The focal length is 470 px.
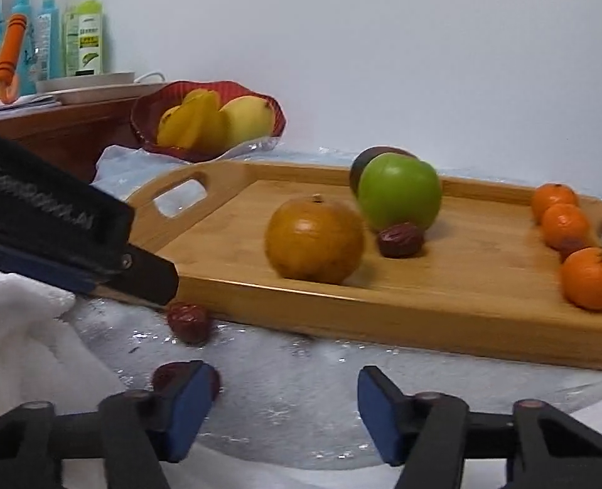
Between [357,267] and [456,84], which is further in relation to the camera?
[456,84]

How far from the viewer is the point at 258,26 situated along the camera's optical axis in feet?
2.57

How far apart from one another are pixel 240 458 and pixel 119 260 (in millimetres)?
85

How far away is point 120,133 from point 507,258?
568 millimetres

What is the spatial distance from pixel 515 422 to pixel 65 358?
18.5 centimetres

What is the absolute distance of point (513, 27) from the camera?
0.66 m

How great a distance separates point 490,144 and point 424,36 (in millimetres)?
212

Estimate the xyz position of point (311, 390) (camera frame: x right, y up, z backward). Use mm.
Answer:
(5, -63, -195)

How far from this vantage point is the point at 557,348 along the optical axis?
18.8 centimetres

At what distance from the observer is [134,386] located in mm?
193

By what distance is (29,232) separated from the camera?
0.327ft

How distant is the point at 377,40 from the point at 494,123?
24.1cm

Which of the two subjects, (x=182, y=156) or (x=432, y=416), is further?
(x=182, y=156)

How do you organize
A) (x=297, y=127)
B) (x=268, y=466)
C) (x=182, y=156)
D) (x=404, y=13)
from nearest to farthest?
1. (x=268, y=466)
2. (x=182, y=156)
3. (x=404, y=13)
4. (x=297, y=127)

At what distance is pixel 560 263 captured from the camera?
28.2cm

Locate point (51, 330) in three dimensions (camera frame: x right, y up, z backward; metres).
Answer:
(-0.120, -0.041, -0.201)

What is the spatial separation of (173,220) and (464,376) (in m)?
0.23

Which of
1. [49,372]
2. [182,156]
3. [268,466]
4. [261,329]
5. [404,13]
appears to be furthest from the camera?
[404,13]

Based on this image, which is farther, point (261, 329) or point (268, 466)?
point (261, 329)

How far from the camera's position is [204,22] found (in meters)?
0.81

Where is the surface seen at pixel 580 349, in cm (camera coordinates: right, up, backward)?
(12.9, -4.7, -18.4)

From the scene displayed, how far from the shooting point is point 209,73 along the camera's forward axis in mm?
838

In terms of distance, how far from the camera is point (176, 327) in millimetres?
218
